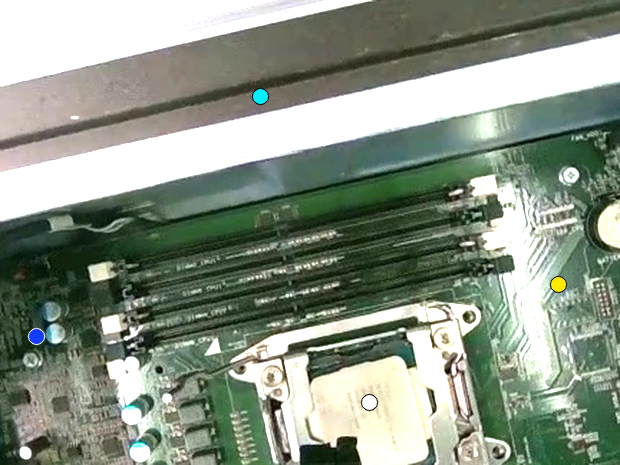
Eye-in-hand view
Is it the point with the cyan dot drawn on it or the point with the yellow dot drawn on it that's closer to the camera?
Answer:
the point with the cyan dot drawn on it
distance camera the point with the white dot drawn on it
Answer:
approx. 219 mm
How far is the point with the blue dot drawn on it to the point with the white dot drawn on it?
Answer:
approx. 136 mm
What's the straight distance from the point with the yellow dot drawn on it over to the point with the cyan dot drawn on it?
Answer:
approx. 189 mm
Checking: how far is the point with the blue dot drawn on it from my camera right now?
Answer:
approx. 227 mm
